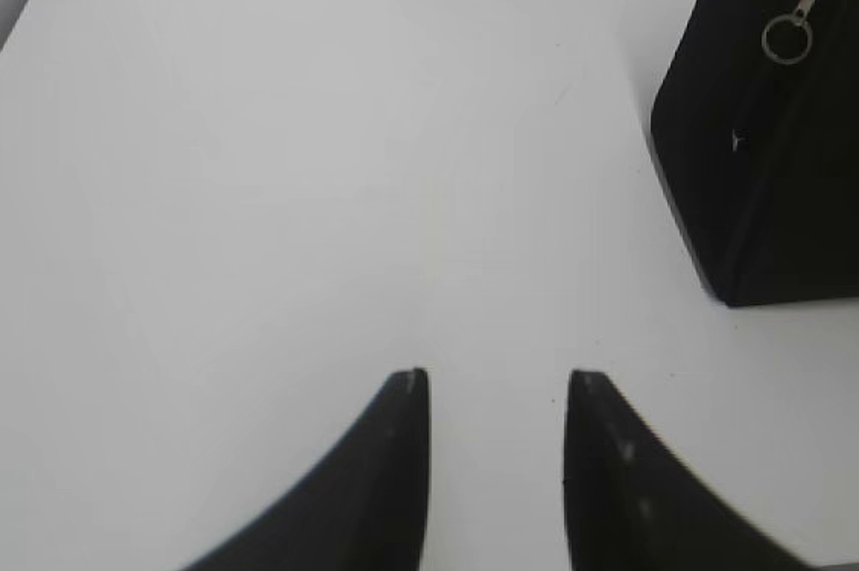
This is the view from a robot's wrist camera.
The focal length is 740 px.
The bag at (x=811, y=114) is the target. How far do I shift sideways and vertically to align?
Right 5.2 inches, up 0.3 inches.
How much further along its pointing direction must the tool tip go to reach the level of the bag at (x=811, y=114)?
8.2 inches.
